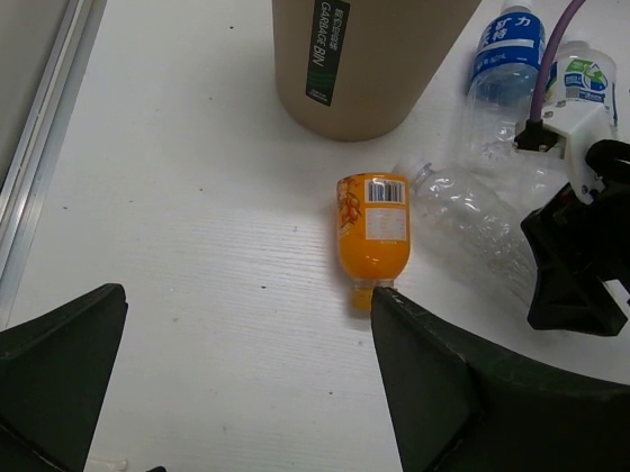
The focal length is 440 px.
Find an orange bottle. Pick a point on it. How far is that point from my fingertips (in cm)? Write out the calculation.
Where the fingertips would meet: at (245, 295), depth ≈ 14.9 cm
Orange bottle: at (374, 210), depth ≈ 36.5 cm
Forward = object depth − fingertip depth = 36.5 − 14.9 = 21.6 cm
Right of the fingertips ≈ 9.9 cm
Down from the fingertips ≈ -4.6 cm
Total distance = √(forward² + right² + down²) = √(21.6² + 9.9² + (-4.6)²) = 24.2 cm
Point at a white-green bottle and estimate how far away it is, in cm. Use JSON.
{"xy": [583, 73], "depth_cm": 41.8}
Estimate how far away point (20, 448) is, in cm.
8.8
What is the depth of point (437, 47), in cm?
34.8
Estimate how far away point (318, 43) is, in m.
0.340
